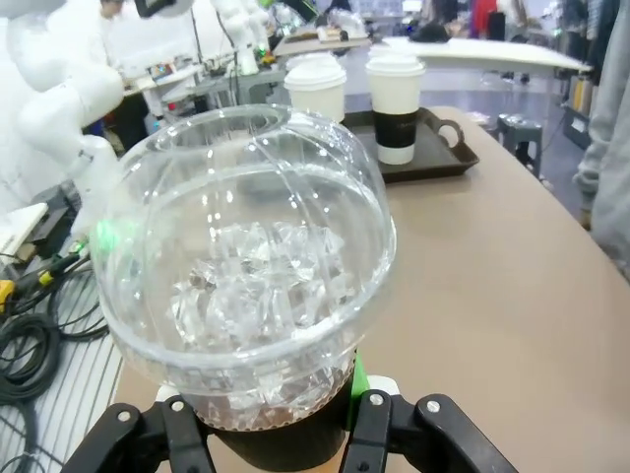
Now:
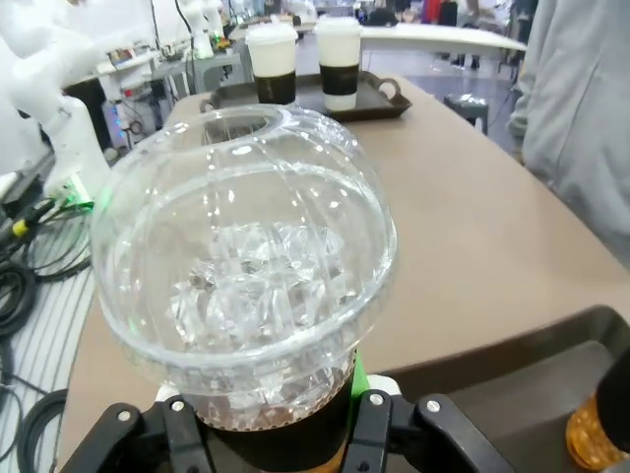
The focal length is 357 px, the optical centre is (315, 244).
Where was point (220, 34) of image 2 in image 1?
[264, 48]
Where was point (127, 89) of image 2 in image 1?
[170, 102]
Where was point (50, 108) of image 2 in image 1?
[69, 152]
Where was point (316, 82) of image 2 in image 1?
[366, 121]
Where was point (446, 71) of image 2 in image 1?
[496, 85]
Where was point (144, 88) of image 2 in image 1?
[187, 101]
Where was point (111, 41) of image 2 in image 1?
[151, 56]
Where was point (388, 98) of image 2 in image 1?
[449, 145]
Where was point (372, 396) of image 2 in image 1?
on the gripper
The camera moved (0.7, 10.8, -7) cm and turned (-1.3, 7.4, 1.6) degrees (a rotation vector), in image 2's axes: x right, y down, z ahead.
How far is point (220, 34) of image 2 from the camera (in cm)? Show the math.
Same point in image 1: (264, 48)
Lens distortion: too large to triangulate
Depth ≈ 228.7 cm
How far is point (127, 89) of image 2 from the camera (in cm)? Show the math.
Same point in image 1: (170, 102)
Lens distortion: too large to triangulate
Depth ≈ 252.9 cm
